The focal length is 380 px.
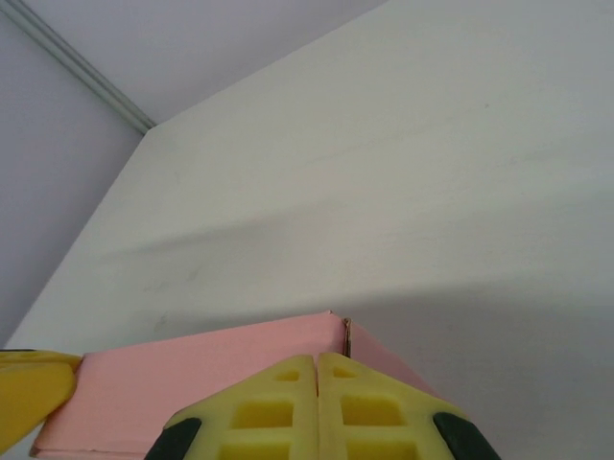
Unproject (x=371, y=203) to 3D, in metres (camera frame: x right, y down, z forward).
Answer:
(0.045, -0.019, 0.272)

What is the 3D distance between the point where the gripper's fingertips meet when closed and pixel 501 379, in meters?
0.112

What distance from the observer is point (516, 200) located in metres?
0.209

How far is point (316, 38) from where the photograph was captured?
21.37 inches

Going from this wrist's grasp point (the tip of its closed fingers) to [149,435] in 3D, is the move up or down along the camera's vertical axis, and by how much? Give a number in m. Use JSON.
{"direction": "down", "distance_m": 0.034}

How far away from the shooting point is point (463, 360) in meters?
0.176

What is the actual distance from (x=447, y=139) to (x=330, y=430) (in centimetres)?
24.7

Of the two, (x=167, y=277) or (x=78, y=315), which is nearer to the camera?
(x=167, y=277)

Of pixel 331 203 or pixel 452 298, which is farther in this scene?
pixel 331 203

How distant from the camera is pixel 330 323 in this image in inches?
4.31

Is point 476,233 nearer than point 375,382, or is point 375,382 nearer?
point 375,382

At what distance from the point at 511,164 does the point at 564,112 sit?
4.5cm

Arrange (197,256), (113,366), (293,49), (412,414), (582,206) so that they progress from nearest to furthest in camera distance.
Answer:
(412,414)
(113,366)
(582,206)
(197,256)
(293,49)

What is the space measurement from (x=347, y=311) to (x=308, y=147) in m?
0.191

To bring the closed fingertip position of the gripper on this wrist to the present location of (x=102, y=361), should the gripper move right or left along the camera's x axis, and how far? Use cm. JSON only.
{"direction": "left", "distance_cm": 9.5}

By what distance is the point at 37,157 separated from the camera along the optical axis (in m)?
0.599

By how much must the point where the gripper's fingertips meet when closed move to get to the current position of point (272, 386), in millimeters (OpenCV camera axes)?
(-8, -4, -18)

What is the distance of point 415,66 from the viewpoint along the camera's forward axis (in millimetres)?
342

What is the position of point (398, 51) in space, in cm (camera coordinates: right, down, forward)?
(9.0, -18.1, 37.6)

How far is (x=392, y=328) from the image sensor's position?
0.206m

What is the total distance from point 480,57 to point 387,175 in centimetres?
12.7

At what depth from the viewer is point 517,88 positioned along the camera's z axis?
0.844ft

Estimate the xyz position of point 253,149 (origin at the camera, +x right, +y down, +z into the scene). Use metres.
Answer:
(-0.063, -0.091, 0.428)

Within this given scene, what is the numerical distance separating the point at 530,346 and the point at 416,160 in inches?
5.88

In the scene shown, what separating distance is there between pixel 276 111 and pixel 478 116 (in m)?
0.258

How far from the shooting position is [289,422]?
0.235ft

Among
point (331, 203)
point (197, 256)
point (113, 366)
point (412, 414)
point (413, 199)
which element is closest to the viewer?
point (412, 414)
